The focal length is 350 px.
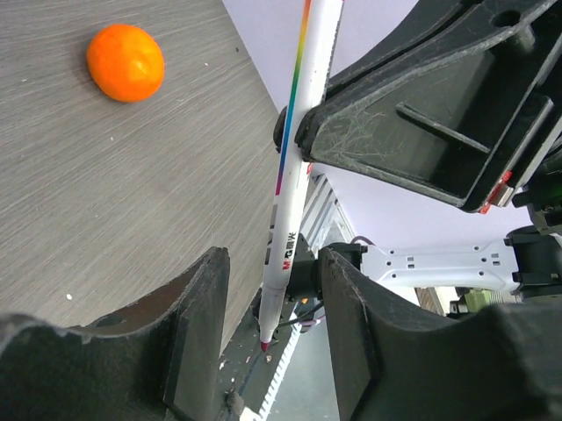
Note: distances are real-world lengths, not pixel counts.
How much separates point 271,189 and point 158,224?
0.842 feet

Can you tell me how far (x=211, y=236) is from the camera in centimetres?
47.3

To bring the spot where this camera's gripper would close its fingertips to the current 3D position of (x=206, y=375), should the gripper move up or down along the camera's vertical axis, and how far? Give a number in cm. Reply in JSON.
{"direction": "down", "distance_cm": 3.0}

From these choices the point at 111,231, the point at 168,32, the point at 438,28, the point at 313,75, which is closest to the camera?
the point at 313,75

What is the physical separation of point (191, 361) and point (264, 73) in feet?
2.28

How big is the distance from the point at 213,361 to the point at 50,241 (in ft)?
0.89

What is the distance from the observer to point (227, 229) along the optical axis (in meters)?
0.50

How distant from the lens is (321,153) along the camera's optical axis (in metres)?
0.10

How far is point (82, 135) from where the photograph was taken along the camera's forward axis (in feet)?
1.16

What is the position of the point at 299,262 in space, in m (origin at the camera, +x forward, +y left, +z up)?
(0.570, -0.028, -0.083)

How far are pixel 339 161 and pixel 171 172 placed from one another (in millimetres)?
370

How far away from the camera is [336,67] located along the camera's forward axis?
2.143 feet

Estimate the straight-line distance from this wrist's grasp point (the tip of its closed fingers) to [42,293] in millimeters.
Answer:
254

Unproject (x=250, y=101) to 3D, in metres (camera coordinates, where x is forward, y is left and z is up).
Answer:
(0.625, 0.057, 0.202)

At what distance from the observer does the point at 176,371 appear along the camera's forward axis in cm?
7.1

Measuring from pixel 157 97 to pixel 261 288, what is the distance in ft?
1.02

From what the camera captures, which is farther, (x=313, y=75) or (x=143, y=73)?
(x=143, y=73)

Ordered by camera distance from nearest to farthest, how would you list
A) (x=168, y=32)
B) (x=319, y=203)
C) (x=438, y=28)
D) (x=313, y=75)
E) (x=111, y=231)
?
1. (x=313, y=75)
2. (x=438, y=28)
3. (x=111, y=231)
4. (x=168, y=32)
5. (x=319, y=203)

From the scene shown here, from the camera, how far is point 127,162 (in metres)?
0.39

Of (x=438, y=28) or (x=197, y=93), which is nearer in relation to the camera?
(x=438, y=28)

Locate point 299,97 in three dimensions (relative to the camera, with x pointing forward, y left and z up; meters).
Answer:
(0.098, -0.005, 0.033)

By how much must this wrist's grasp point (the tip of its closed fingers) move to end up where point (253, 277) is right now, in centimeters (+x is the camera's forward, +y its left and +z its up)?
(37.7, 4.0, -8.1)

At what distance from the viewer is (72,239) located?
1.059 feet

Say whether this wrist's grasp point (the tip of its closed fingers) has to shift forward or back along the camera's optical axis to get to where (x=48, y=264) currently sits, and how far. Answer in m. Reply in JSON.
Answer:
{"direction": "forward", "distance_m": 0.153}

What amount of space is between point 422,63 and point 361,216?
0.76 meters

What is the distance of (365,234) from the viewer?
87.0 cm

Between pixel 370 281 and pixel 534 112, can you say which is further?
pixel 534 112
